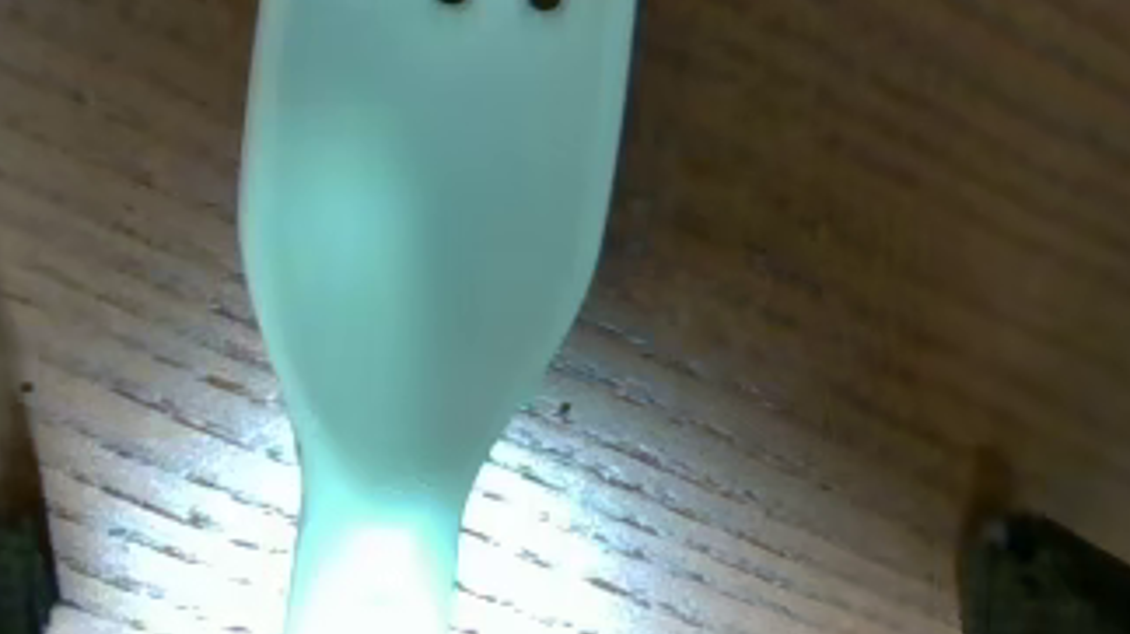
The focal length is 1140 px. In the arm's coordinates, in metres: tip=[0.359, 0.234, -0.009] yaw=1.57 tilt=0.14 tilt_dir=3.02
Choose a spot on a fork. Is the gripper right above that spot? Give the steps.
Fork: at (435, 106)
Where the gripper would land: (485, 557)
Offset right in the picture ≈ -0.004 m
Offset up in the picture ≈ 0.041 m
Picture right, in the arm's axes = (cos(yaw), sin(yaw)) = (cos(1.57), sin(1.57)) = (0.001, 1.000)
Picture up, in the arm's axes = (-sin(yaw), cos(yaw)) = (-1.000, 0.001)
Move = offset right × picture right + offset up × picture up = -0.004 × (0.001, 1.000) + 0.041 × (-1.000, 0.001) = (-0.041, -0.004) m
Goal = tip + move = (0.359, 0.234) + (-0.041, -0.004) = (0.318, 0.230) m
Length of the move = √((-0.041)² + (-0.004)²) = 0.041 m
Lined up (within 0.02 m)? 0.041 ≥ 0.02, so no
